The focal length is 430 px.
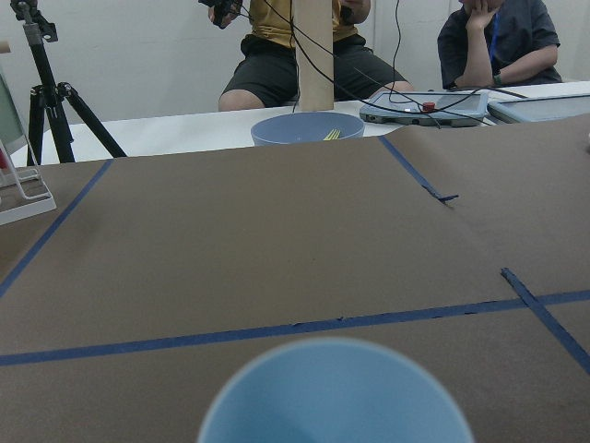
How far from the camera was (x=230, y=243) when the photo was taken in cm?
39.7

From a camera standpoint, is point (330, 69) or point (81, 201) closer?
point (81, 201)

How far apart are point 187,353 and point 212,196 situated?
0.245 m

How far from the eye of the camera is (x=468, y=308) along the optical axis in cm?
29.9

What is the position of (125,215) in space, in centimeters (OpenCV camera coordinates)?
(-18.3, -0.9, 46.4)

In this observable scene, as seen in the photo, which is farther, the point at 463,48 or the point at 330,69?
the point at 463,48

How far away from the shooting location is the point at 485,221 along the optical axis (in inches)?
15.84

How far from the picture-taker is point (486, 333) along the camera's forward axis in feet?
0.909

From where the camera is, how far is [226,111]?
1292 mm

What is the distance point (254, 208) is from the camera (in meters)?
0.460

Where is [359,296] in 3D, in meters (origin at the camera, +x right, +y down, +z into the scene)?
(0.047, 0.054, 0.318)

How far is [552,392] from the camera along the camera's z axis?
234mm

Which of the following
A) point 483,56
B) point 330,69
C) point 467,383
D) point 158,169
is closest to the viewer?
point 467,383

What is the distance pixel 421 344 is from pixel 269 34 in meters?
1.457

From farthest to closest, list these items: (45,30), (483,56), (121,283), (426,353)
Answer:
(483,56) → (45,30) → (121,283) → (426,353)

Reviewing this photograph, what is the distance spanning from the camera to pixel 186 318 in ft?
1.012

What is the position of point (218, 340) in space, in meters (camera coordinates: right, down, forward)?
(-0.052, 0.078, 0.287)

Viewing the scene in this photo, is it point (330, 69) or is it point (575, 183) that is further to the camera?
point (330, 69)

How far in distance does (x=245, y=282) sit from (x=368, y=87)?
3.876 ft

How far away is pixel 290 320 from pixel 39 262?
0.814 ft

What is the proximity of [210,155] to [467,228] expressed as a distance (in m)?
0.373

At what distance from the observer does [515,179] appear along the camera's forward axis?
483 millimetres

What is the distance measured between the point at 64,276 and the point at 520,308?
0.359 meters
